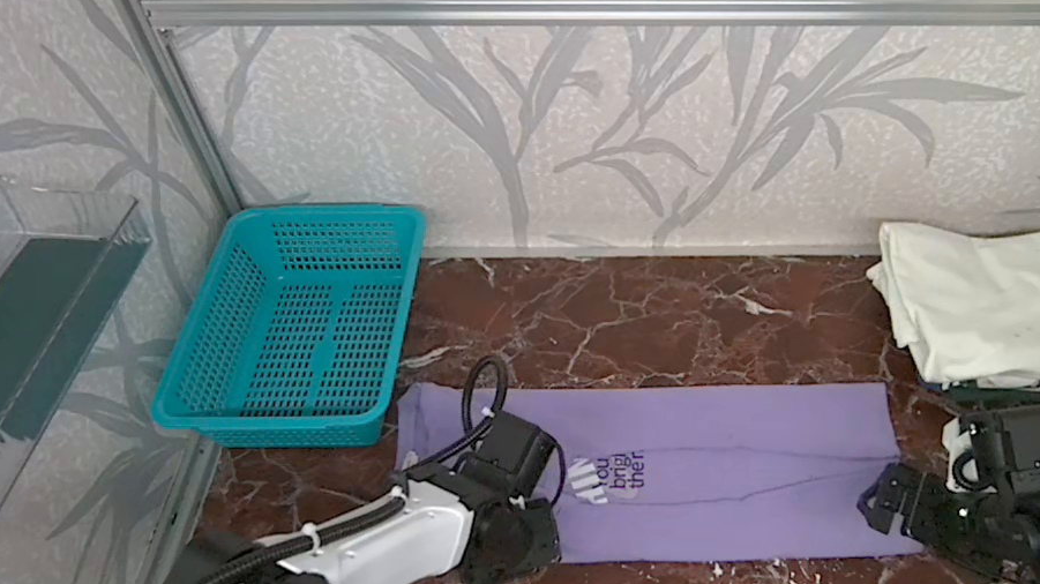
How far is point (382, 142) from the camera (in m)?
1.14
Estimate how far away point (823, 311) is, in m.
1.18
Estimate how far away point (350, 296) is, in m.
1.20
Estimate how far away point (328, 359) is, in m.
1.13
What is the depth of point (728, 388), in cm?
108.6
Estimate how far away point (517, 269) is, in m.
1.23
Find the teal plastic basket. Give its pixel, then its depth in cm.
(298, 335), 114.3 cm
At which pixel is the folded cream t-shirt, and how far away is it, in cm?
(1016, 307), 106.1 cm
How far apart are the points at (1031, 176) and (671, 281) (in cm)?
52.9
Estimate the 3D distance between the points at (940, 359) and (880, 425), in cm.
11.1
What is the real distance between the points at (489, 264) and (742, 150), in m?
0.40
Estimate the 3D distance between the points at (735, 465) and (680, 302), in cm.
26.6
